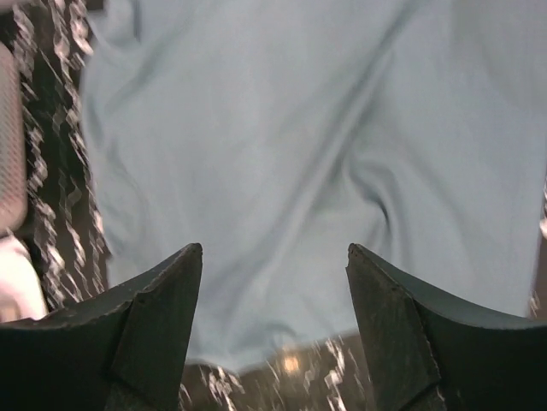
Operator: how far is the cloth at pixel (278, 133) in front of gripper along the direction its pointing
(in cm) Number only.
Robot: 26.3
